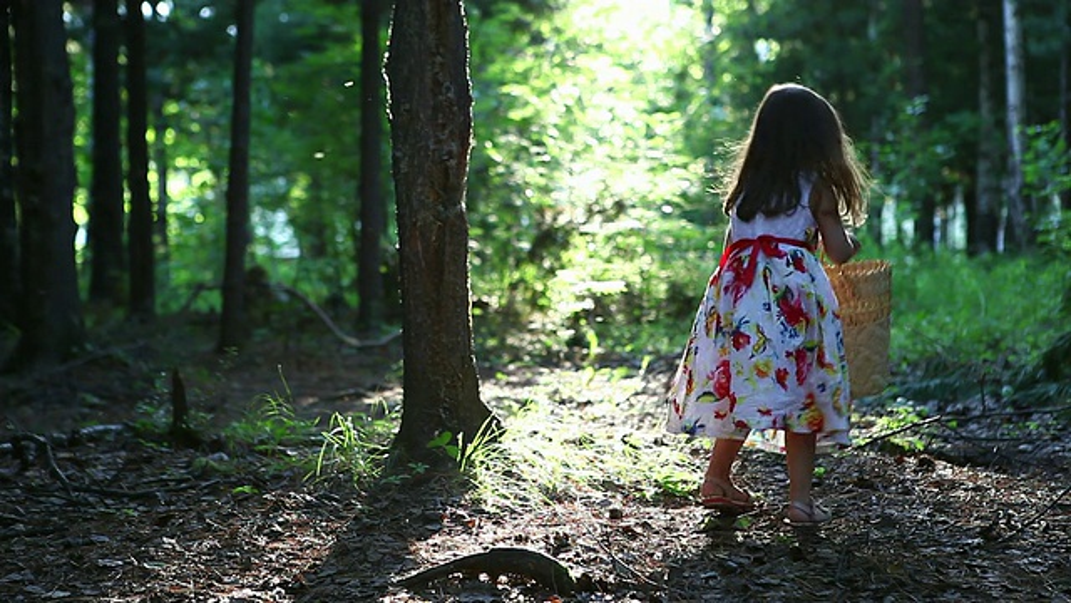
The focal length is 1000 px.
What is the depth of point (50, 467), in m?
5.051
